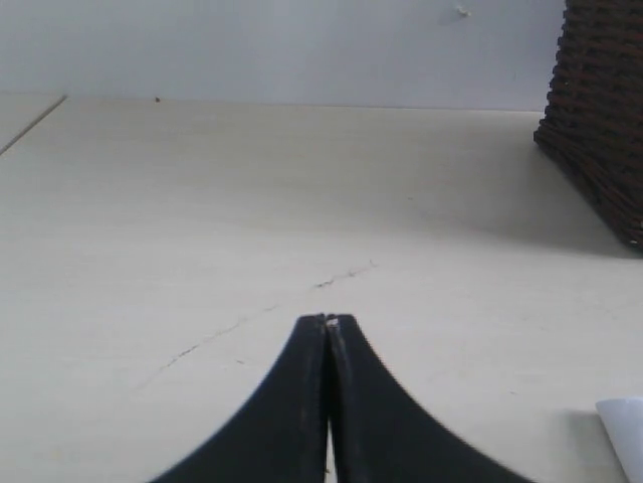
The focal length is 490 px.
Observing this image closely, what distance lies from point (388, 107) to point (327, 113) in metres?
0.08

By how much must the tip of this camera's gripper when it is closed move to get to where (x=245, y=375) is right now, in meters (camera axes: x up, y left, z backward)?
(-0.063, 0.046, -0.181)

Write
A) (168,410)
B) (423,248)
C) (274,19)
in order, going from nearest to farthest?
(168,410), (423,248), (274,19)

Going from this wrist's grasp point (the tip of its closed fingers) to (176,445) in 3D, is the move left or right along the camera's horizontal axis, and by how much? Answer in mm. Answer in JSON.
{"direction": "left", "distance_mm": 77}

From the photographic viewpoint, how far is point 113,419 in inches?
10.86

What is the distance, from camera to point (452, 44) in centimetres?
60.3

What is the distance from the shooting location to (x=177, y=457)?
259 millimetres

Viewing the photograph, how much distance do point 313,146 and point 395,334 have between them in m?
0.28

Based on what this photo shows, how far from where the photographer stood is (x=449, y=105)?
64.7cm

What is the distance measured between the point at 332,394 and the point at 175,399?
219 mm

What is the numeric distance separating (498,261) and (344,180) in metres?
0.17

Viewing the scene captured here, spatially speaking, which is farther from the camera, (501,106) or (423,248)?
(501,106)

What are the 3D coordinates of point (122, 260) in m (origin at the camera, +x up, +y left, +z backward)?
(-0.032, 0.154, -0.388)

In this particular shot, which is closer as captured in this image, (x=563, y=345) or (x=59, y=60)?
(x=563, y=345)

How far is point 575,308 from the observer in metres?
0.35

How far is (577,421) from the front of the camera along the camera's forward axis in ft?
0.92

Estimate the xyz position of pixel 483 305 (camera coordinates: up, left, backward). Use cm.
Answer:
(-6.1, -11.7, -35.3)

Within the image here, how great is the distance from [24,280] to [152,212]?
0.11 metres

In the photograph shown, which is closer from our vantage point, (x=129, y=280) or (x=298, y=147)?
(x=129, y=280)

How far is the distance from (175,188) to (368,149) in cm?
21.3

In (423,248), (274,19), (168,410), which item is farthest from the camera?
(274,19)

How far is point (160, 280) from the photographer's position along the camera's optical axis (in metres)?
0.37

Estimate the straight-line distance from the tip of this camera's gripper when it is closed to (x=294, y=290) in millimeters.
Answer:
245

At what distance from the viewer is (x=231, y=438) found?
0.07m

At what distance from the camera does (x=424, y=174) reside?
50.8cm

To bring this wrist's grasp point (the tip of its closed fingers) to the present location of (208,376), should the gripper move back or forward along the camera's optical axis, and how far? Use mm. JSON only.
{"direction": "forward", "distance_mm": 180}

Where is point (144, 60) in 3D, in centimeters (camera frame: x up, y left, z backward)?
(20.0, 22.2, -63.0)
